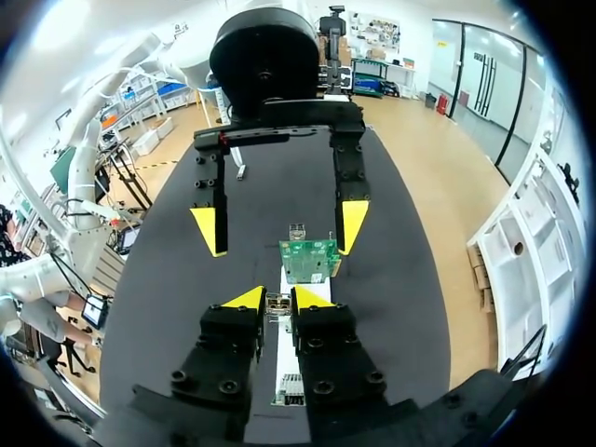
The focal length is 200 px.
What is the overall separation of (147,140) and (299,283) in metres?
3.200

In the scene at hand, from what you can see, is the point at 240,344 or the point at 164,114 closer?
the point at 240,344

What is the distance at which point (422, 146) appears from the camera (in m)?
1.785

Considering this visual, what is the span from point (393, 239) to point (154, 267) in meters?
0.494

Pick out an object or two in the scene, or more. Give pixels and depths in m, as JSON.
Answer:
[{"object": "optical module", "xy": [277, 304], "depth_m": 0.109}]

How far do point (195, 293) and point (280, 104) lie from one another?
32.5 centimetres

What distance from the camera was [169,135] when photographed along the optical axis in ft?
8.684

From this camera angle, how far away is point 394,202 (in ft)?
1.292

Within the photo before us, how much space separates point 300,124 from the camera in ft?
0.437

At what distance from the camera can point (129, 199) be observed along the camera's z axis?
1732 mm

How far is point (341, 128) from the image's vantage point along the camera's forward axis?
127 millimetres

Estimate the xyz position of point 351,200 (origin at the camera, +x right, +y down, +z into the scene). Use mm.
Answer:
(43, -11, 124)

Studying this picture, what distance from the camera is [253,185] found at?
1.535ft

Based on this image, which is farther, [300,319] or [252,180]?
[252,180]

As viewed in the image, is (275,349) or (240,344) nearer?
(240,344)

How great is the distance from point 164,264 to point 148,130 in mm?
3388

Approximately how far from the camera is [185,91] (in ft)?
10.931

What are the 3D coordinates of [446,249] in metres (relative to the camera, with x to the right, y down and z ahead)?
(1.132, 0.225, 1.030)
